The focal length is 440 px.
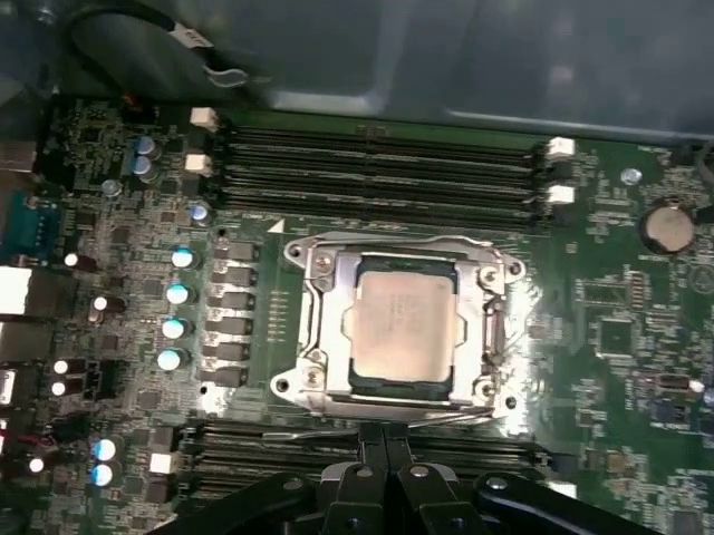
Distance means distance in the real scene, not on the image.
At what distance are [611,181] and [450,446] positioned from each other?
0.14 metres

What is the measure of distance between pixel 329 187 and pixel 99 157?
0.333 feet

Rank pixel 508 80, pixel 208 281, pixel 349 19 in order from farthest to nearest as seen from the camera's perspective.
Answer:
1. pixel 208 281
2. pixel 508 80
3. pixel 349 19

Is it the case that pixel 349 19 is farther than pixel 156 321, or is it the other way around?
pixel 156 321

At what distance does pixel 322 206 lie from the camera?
0.19m

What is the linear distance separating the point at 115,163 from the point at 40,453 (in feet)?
0.39

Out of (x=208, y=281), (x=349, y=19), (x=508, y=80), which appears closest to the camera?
(x=349, y=19)

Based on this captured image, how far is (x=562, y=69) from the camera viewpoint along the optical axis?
156mm

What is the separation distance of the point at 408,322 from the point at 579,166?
0.11 meters

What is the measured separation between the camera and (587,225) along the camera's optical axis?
19.3 cm

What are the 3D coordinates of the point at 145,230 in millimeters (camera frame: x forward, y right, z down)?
(187, -89, -18)

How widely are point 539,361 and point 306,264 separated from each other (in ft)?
0.35

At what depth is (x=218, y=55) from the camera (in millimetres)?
167

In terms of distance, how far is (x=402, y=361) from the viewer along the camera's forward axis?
0.575 ft

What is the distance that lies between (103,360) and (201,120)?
0.340ft

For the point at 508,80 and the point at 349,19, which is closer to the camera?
the point at 349,19

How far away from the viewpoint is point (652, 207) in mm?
194

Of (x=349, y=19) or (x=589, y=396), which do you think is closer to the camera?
(x=349, y=19)

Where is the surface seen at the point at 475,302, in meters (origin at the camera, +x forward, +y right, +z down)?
(0.181, 0.049, 0.012)

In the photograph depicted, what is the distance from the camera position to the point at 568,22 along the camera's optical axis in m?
0.13

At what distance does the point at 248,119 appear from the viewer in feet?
0.64

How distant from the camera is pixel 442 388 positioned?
0.577ft

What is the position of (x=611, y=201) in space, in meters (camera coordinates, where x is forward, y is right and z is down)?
(0.195, 0.114, -0.032)
